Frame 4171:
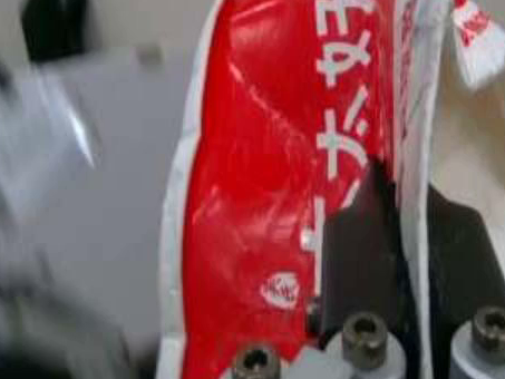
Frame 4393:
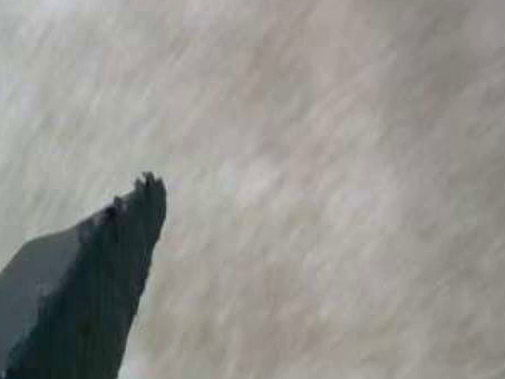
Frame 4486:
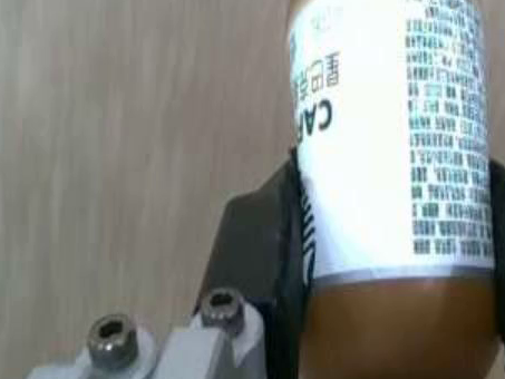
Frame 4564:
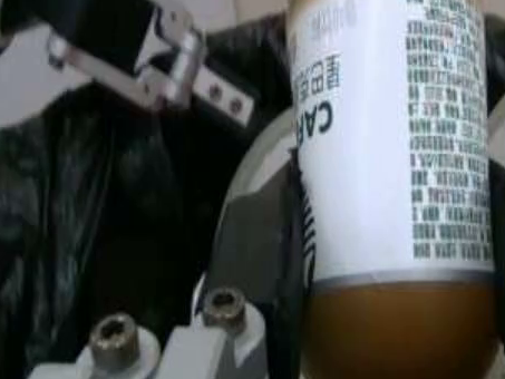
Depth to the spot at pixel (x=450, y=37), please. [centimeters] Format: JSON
{"estimate_cm": 11.4}
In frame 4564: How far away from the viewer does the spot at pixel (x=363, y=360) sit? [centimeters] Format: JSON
{"estimate_cm": 10.5}
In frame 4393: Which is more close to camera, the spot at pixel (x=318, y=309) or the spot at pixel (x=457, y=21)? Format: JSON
{"estimate": "spot at pixel (x=318, y=309)"}
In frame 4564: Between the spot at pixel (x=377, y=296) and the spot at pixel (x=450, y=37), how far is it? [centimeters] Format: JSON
{"estimate_cm": 4.6}
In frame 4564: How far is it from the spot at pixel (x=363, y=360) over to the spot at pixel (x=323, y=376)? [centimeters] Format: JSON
{"estimate_cm": 1.1}
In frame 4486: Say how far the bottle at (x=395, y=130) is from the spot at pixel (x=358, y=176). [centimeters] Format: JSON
{"estimate_cm": 1.0}
